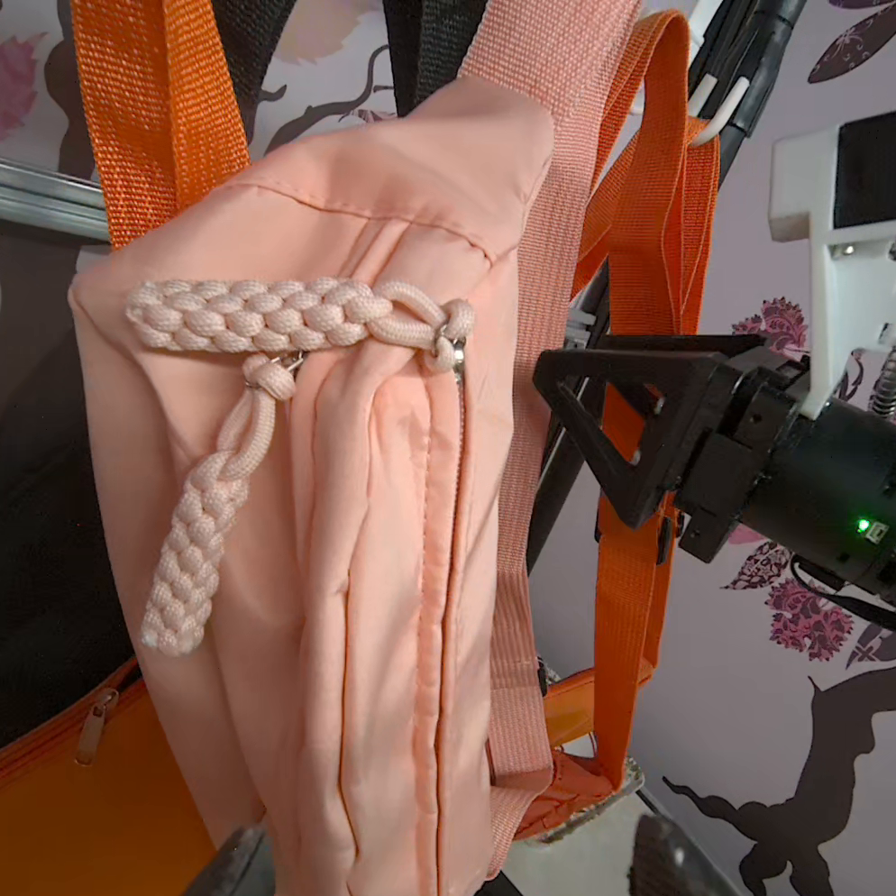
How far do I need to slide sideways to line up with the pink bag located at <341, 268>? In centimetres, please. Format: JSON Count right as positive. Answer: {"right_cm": -2.6}
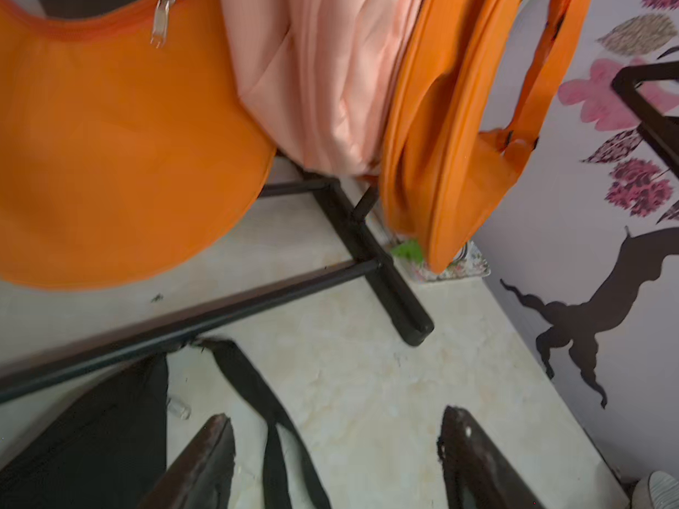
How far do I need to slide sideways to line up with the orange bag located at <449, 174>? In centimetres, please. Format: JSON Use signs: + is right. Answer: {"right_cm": 6.4}
